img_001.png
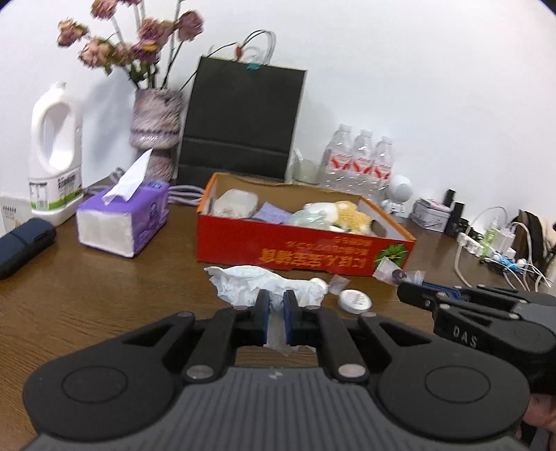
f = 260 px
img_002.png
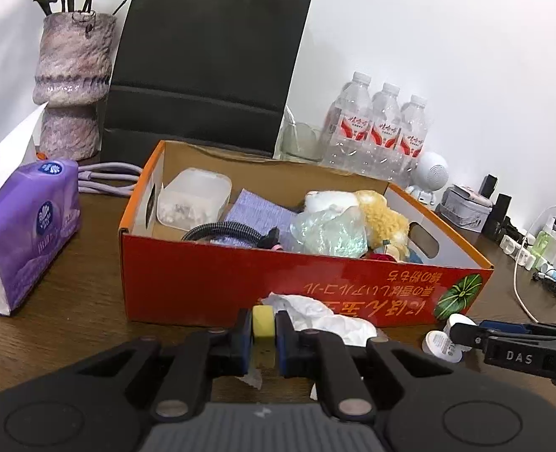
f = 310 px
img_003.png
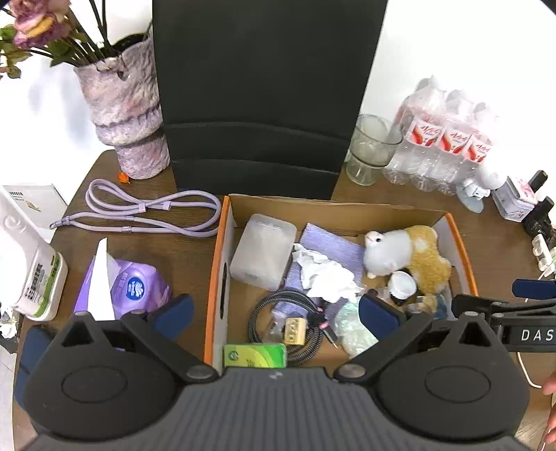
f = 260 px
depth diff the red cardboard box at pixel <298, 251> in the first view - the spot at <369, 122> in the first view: -304 millimetres.
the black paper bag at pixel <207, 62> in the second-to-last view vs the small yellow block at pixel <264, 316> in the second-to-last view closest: The small yellow block.
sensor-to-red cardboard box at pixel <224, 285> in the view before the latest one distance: 188 millimetres.
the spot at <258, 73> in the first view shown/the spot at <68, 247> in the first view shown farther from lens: The spot at <258, 73> in the first view shown.
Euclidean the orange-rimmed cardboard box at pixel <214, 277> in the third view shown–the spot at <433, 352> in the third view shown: 224 millimetres.
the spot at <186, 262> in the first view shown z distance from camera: 330 millimetres.
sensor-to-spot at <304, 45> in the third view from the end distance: 552 millimetres.
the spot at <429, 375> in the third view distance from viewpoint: 50 millimetres.
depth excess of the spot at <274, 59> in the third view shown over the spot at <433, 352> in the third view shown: 179 millimetres.
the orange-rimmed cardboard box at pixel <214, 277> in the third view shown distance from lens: 255 millimetres.
